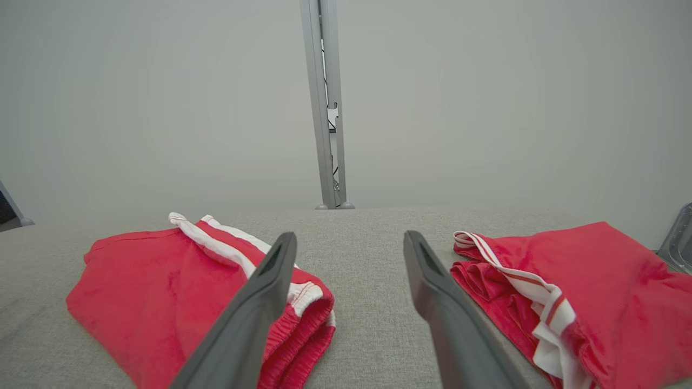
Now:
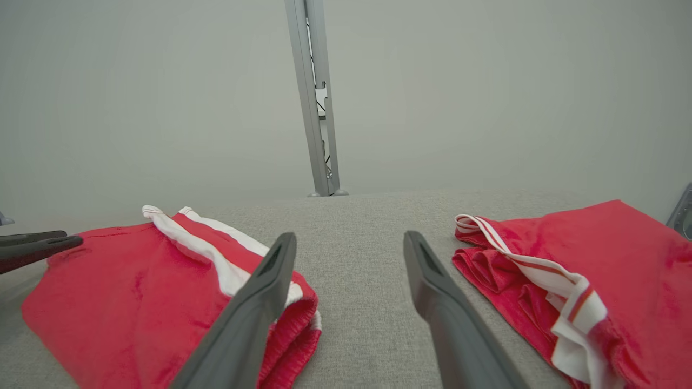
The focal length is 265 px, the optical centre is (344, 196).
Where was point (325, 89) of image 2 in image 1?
[337, 109]
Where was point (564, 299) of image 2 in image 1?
[543, 306]
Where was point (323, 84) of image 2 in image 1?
[335, 105]
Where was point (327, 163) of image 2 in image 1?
[335, 175]
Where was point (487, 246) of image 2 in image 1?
[481, 260]
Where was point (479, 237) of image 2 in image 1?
[475, 252]
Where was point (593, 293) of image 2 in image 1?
[565, 300]
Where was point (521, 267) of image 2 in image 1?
[509, 278]
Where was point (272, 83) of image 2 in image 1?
[287, 101]
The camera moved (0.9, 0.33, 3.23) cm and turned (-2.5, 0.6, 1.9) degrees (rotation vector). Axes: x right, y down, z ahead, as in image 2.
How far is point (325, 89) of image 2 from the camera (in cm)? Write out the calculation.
Same point in image 1: (337, 109)
Lens distortion: small
Corrected for the turn = (337, 109) rotated by (2.5, -0.6, -1.9) degrees = (331, 96)
Parallax in y = 96 - 89 = 7 px, too small to triangulate
Depth ≈ 58.3 cm
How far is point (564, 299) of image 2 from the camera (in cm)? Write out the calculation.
Same point in image 1: (543, 306)
Lens distortion: small
Corrected for the turn = (543, 306) rotated by (2.5, -0.6, -1.9) degrees = (539, 285)
Parallax in x = 539 - 564 = -25 px
Pixels from centre = 539 - 344 = 195 px
Depth = (focal length · move right - pixels from centre · move ahead) / parallax = (265 · 0.9 - 195 · 3.23) / (-25) = (238.5 - 629.85) / (-25) = -391.35 / (-25) = 15.7 cm
